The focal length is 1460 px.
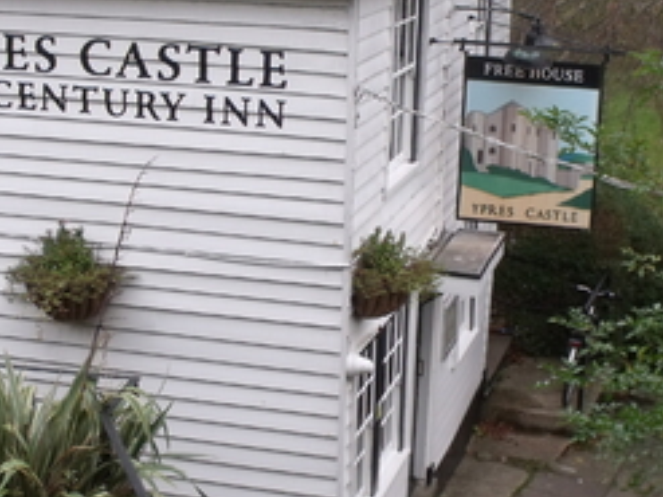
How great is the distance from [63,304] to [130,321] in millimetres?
585

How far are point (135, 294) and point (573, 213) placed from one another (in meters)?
3.28

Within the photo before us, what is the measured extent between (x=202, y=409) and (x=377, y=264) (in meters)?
1.56

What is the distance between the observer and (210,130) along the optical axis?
9515mm

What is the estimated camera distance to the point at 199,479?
10.1 metres

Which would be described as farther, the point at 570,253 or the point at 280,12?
the point at 570,253

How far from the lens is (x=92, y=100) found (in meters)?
9.67

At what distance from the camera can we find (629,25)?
1664 centimetres

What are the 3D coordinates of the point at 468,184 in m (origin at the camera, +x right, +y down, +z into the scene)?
(1.04, -0.49, 11.17)

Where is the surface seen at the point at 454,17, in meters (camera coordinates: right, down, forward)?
(1.08, -2.02, 12.80)

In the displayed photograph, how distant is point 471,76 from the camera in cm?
1103

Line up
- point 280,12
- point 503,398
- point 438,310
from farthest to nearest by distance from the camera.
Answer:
point 503,398 → point 438,310 → point 280,12

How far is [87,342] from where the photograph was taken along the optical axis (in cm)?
1013

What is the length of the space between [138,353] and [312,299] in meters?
1.34

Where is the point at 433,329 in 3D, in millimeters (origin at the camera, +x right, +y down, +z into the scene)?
(913, 721, 13151)

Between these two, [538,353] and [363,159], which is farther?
[538,353]

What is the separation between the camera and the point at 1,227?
1005cm

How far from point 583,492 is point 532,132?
4793 mm

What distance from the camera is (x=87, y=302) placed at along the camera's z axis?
9.61 metres

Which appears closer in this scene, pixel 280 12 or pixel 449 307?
pixel 280 12

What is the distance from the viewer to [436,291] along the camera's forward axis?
35.9 ft

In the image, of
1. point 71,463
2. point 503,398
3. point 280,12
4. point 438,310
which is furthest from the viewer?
point 503,398

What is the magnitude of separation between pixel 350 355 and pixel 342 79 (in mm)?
1860
